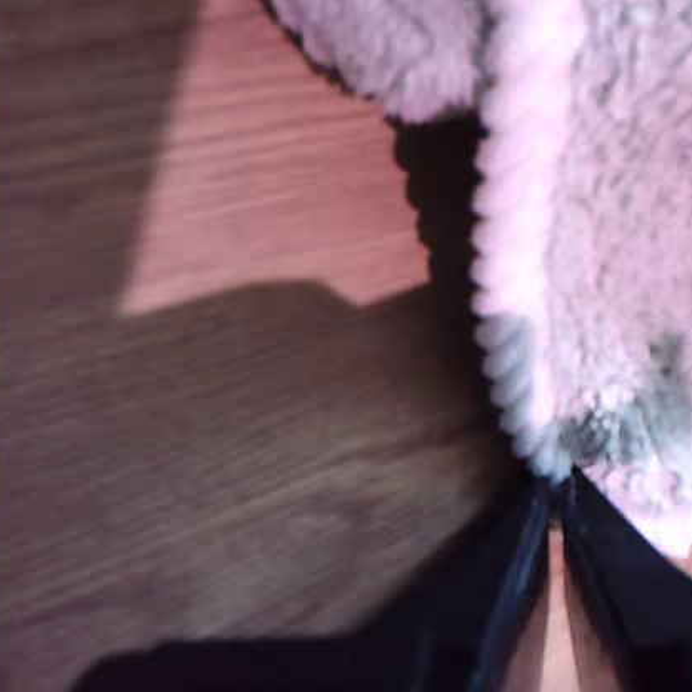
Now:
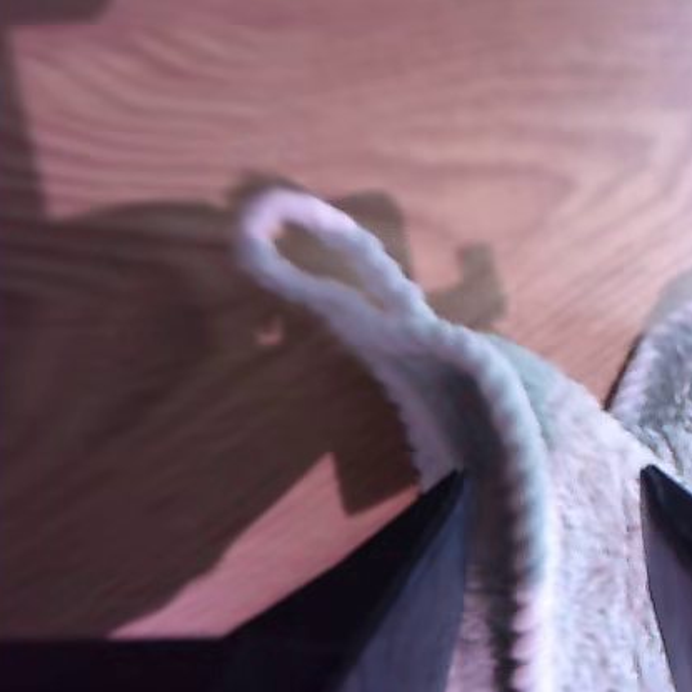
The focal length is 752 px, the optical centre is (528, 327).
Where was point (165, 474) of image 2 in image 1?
out of view
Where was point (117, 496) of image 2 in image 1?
out of view
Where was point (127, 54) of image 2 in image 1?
out of view
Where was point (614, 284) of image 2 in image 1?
out of view
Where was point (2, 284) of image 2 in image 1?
out of view
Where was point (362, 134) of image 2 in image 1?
out of view
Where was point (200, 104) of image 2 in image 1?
out of view
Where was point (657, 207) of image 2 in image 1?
out of view
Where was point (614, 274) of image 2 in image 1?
out of view
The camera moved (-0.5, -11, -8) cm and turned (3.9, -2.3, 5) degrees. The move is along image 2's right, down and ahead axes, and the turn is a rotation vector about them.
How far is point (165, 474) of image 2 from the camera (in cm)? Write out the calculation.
Same point in image 1: out of view, so can't triangulate
Depth ≈ 14.5 cm
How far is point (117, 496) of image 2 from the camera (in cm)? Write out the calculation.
Same point in image 1: out of view, so can't triangulate
Depth ≈ 14.0 cm
